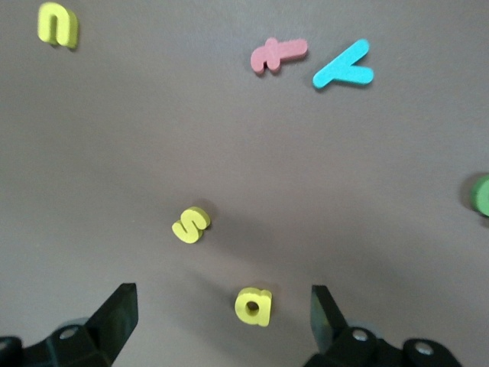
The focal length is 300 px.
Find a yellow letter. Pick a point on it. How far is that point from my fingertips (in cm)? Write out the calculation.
Where the fingertips would meet: at (226, 292), depth ≈ 16.4 cm
Yellow letter: at (257, 315), depth ≈ 20.5 cm
Forward = object depth − fingertip depth = 20.5 − 16.4 = 4.1 cm
Right of the fingertips ≈ 1.8 cm
Down from the fingertips ≈ 3.1 cm
Total distance = √(forward² + right² + down²) = √(4.1² + 1.8² + 3.1²) = 5.4 cm
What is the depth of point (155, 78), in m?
0.196
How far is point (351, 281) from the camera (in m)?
0.195
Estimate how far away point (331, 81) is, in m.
0.176
